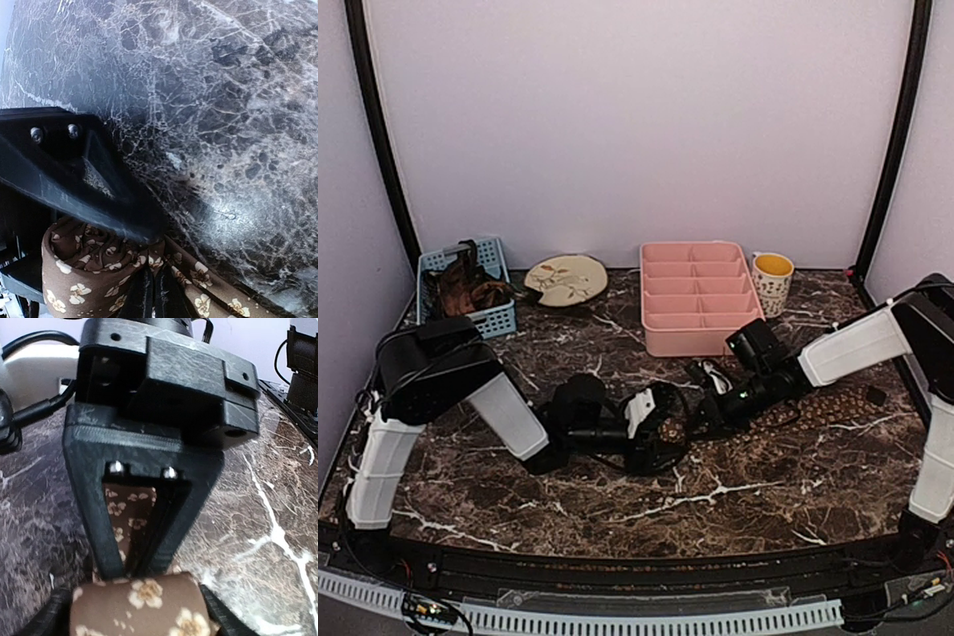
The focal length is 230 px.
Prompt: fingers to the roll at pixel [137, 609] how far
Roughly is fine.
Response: Roughly 0.04 m.

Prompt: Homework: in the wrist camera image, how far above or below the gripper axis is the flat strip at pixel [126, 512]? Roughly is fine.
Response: Nudge it 0.01 m up.

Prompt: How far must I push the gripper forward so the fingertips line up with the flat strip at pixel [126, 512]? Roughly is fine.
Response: That'd be 0.06 m.

